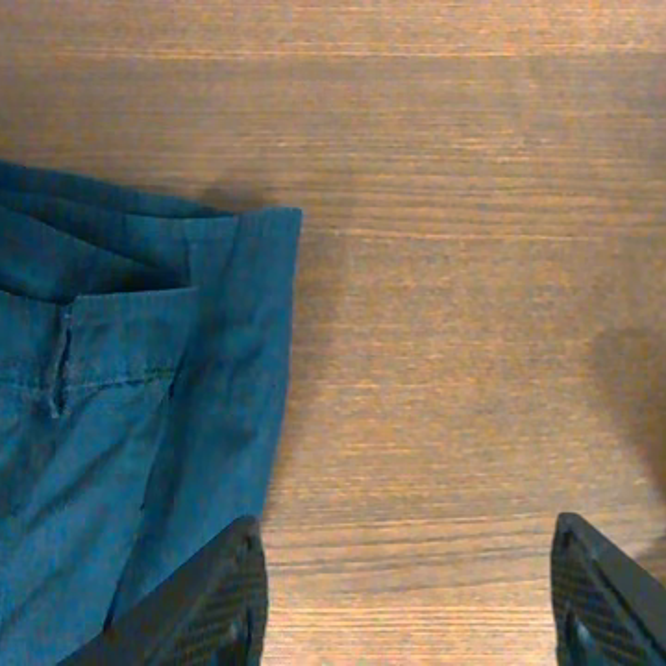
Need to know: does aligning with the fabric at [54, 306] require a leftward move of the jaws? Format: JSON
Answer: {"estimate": true}
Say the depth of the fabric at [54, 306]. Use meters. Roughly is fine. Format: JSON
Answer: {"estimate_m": 0.26}
